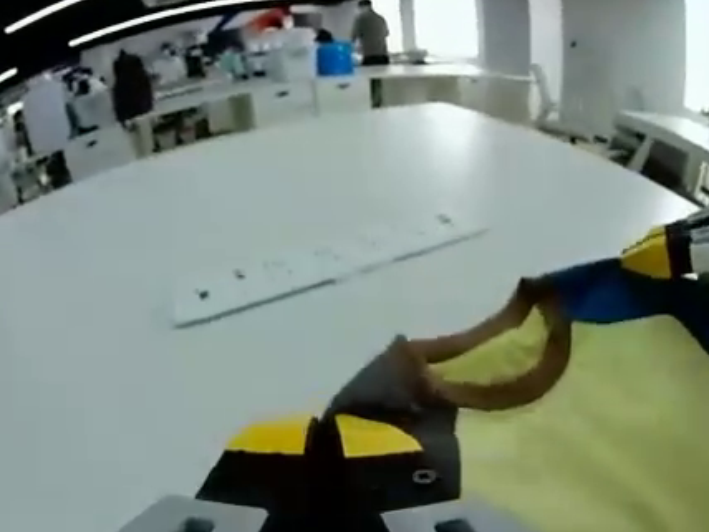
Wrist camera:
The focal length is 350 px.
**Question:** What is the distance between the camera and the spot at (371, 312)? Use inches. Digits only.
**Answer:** 9.5

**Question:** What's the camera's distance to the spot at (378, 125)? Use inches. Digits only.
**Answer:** 27.3

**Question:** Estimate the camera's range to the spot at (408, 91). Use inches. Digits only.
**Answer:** 95.9

